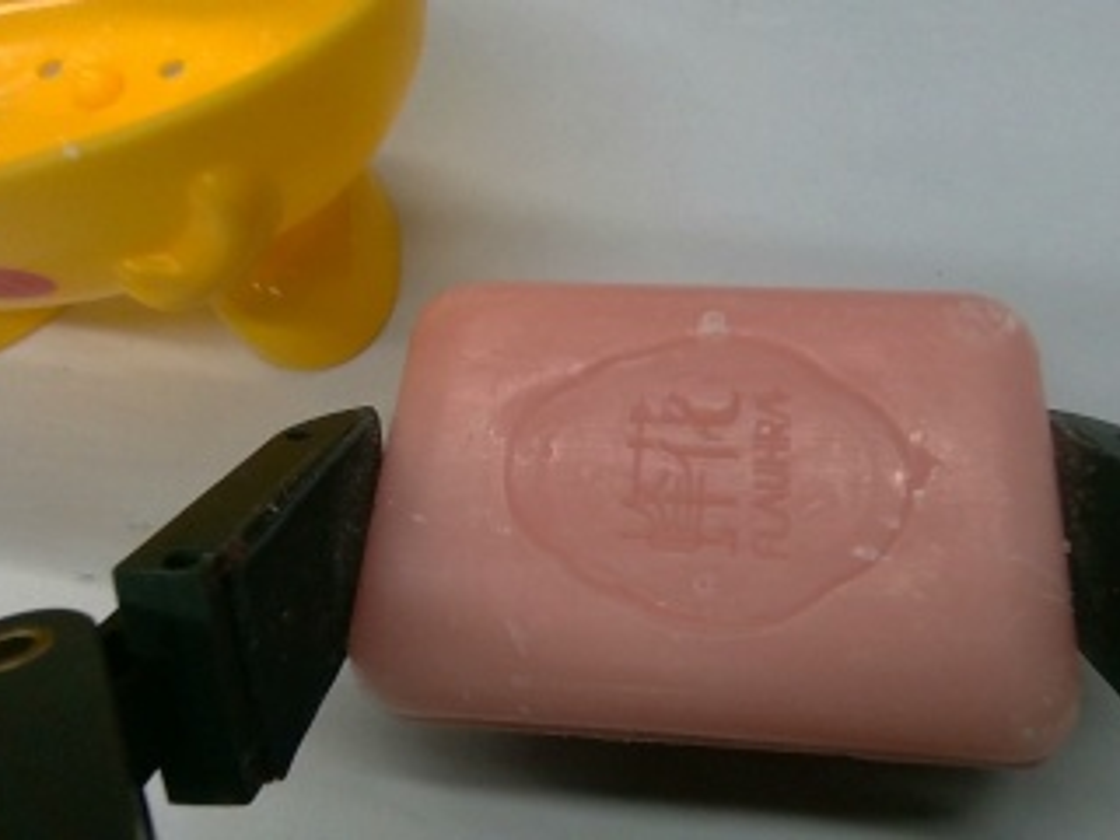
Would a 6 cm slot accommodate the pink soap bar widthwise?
yep
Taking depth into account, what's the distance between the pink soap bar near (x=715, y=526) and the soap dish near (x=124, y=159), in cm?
6.7 cm
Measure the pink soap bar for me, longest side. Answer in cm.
7.1 cm
